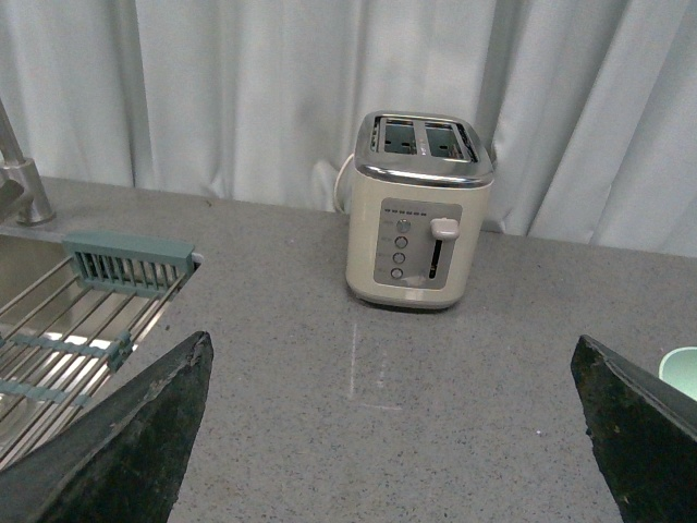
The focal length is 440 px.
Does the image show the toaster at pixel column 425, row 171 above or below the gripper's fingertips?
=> In the image, the toaster at pixel column 425, row 171 is above the gripper's fingertips.
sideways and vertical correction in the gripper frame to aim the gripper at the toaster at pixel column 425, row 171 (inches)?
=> It's 2.7 inches right and 2.7 inches down in the gripper's frame.
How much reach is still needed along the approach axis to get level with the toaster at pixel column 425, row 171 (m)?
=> Around 0.350 metres to go.
